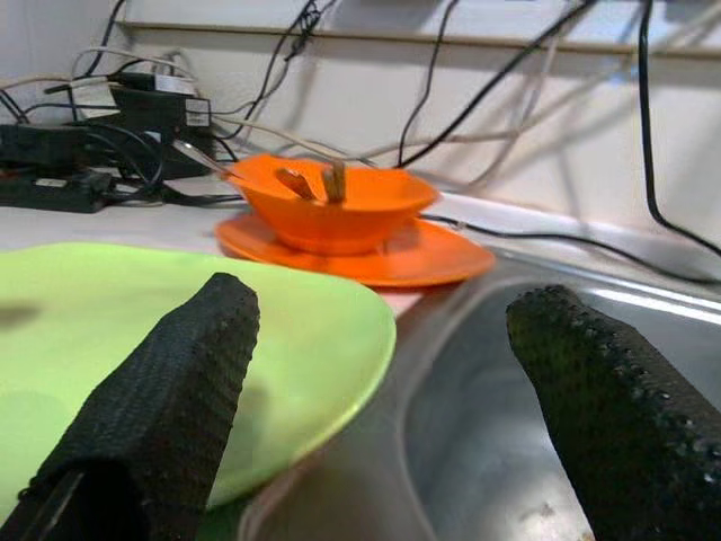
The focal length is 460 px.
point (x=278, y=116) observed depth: 618 mm
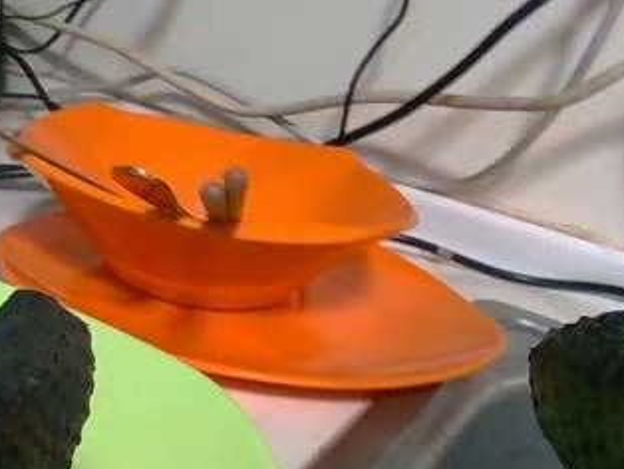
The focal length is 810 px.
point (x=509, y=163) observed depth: 508 mm
